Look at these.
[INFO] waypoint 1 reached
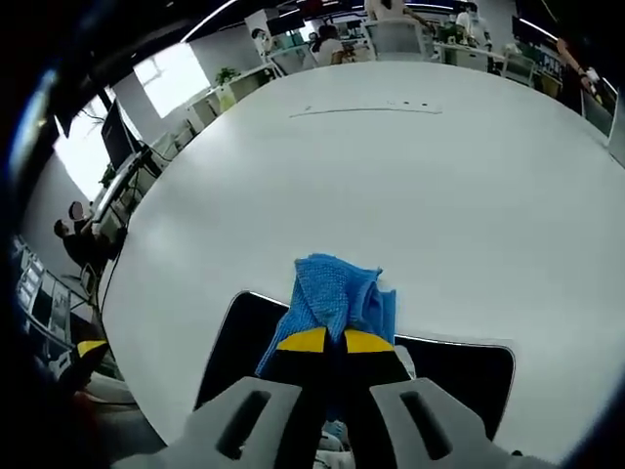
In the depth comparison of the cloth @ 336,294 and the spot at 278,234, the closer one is the cloth @ 336,294.
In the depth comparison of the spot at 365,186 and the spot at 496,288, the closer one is the spot at 496,288.
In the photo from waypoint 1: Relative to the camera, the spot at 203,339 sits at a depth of 15.6 cm.
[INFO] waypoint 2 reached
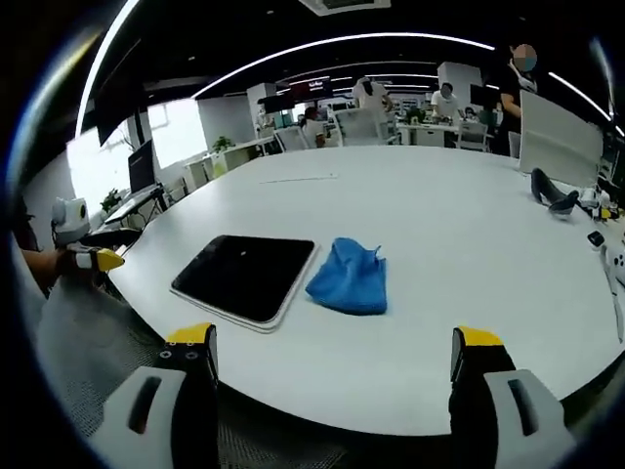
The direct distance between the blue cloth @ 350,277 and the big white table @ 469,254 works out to 18.8 cm.
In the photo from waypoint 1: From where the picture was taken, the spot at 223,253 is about 21.0 cm away.
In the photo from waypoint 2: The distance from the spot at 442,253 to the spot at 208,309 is 33.8 cm.
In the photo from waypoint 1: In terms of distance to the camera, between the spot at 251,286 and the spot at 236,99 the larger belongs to the spot at 236,99.
